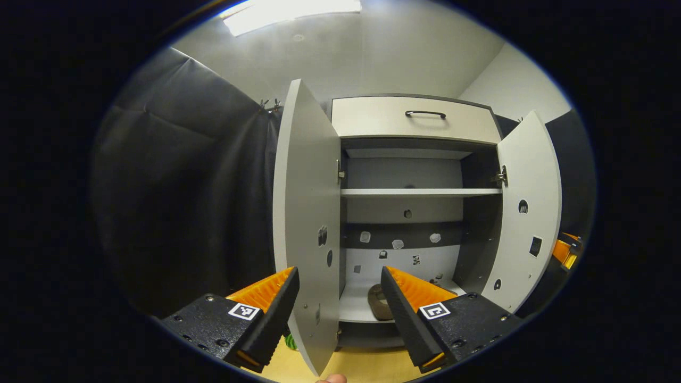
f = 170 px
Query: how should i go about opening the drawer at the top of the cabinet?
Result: pull its handle straight out, gently
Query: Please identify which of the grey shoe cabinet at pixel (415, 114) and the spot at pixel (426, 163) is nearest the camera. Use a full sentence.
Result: The nearer to the camera, of the grey shoe cabinet at pixel (415, 114) and the spot at pixel (426, 163), is the grey shoe cabinet at pixel (415, 114).
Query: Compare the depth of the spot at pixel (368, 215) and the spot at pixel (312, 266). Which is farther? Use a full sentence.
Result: As for the spot at pixel (368, 215) and the spot at pixel (312, 266), the farther away is the spot at pixel (368, 215).
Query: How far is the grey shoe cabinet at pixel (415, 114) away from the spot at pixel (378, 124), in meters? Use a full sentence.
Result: The straight-line distance between the grey shoe cabinet at pixel (415, 114) and the spot at pixel (378, 124) is 0.119 m.
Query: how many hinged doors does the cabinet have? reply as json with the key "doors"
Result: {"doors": 2}
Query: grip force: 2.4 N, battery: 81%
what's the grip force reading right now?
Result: 2.4 N
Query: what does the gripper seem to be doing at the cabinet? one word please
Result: reaching
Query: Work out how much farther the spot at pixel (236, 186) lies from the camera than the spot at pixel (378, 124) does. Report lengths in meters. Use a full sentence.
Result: The range offset of the spot at pixel (236, 186) beyond the spot at pixel (378, 124) is 0.236 m.
